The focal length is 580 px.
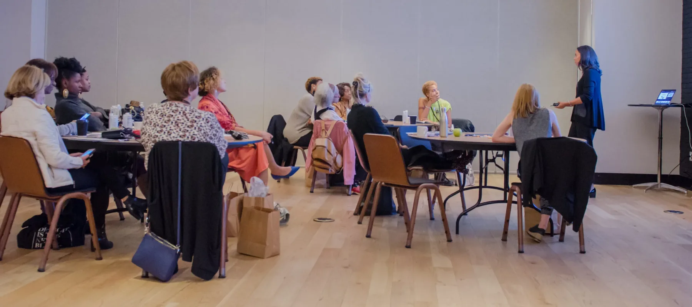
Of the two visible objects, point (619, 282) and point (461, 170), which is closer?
point (619, 282)

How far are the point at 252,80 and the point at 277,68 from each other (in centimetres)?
44

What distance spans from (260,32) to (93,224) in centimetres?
597

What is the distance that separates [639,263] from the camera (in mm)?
3465

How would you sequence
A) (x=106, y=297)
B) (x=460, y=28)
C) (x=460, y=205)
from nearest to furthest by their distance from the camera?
(x=106, y=297) → (x=460, y=205) → (x=460, y=28)

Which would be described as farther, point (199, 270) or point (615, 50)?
point (615, 50)

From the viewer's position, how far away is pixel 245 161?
430cm

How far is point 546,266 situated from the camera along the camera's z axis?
3.38 m

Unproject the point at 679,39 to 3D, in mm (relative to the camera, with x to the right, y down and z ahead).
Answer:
(3870, -1329, 6699)

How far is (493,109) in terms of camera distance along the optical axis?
27.6 ft

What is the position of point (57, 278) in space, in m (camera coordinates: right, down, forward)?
(-1.50, 0.65, 3.00)

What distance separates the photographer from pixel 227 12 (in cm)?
886

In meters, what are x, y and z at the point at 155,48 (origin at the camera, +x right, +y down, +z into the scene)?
(-2.98, -1.65, 9.03)

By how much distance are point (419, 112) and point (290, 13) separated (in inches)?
112

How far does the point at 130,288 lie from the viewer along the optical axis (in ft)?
9.34

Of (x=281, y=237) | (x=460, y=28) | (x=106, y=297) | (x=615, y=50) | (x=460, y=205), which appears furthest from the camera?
(x=460, y=28)

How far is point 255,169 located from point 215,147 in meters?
1.55

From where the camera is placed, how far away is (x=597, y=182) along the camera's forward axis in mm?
7062

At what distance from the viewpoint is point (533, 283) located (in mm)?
3025

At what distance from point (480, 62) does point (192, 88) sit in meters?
6.13

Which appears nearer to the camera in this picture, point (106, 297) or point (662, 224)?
point (106, 297)

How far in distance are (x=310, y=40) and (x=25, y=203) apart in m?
4.74

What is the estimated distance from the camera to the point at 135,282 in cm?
295
